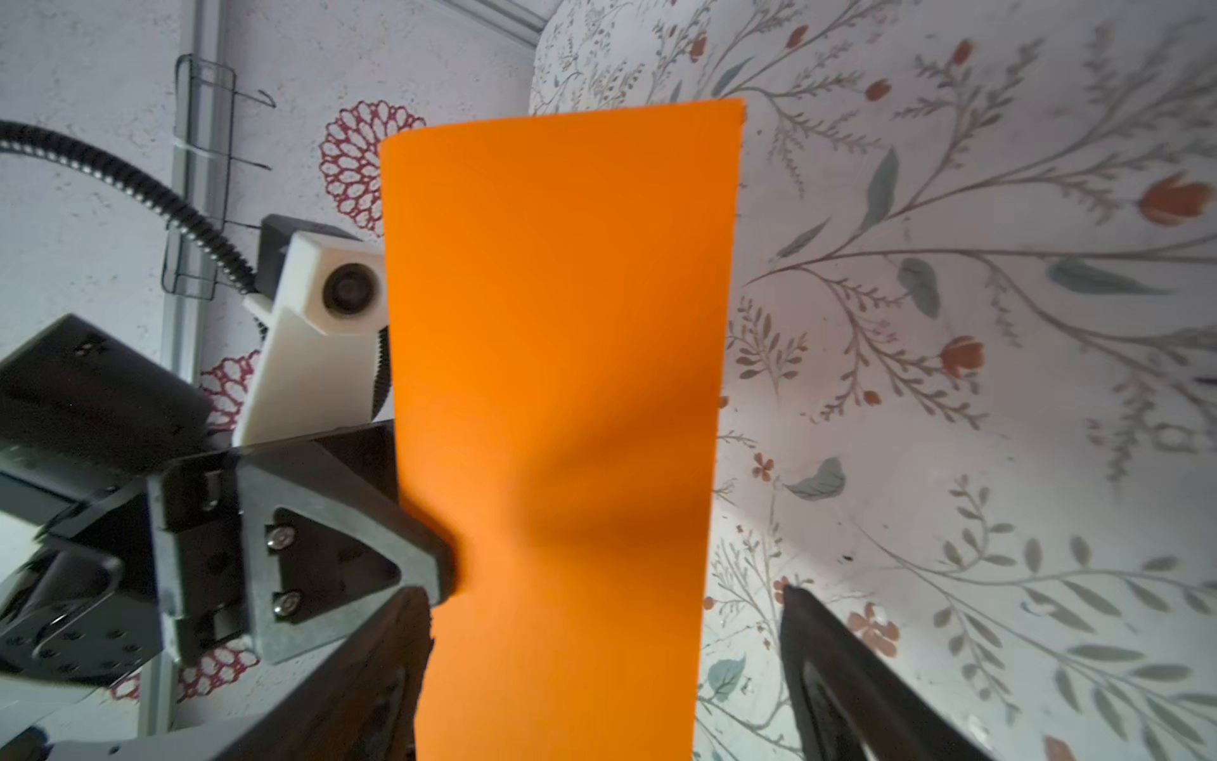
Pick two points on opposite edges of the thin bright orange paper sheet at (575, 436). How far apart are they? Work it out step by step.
Actual span: about 8.8 cm
Edges: (398, 446), (715, 429)
Span in the image = sqrt((715 - 398)^2 + (446 - 429)^2) = 317 px
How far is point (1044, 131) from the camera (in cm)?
12.4
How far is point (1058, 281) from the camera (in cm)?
11.9
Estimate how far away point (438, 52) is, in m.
0.601
